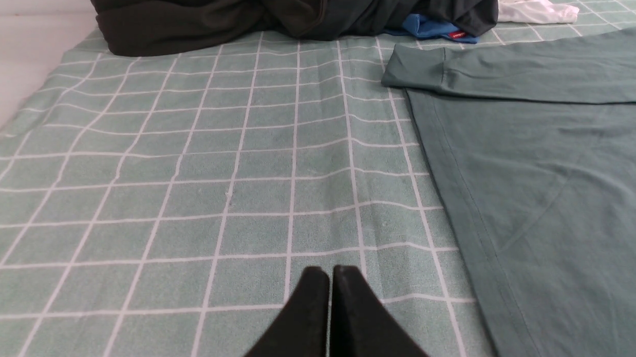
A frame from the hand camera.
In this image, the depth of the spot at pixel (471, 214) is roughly 316 millimeters.
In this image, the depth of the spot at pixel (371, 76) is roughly 488 millimeters.
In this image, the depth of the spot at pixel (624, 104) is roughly 418 millimeters.
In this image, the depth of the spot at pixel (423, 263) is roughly 287 millimeters.
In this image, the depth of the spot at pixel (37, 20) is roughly 732 millimeters.
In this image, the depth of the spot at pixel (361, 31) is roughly 570 millimeters.
